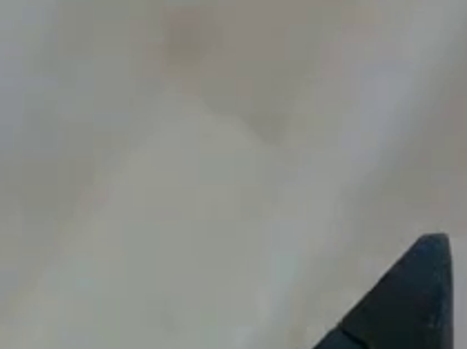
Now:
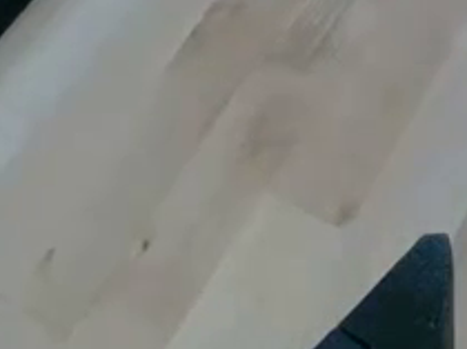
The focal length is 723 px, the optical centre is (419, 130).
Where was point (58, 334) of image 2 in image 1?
out of view
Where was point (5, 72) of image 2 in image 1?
out of view
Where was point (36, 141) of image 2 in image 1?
out of view
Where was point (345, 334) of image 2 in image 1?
on the gripper
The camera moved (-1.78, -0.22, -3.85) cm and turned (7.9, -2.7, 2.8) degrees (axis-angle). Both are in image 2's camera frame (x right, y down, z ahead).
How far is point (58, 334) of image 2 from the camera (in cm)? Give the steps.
In image 1: out of view, so can't triangulate
Depth by eye ≈ 32.8 cm
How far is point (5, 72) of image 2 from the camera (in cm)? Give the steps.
In image 1: out of view, so can't triangulate
Depth by eye ≈ 40.7 cm
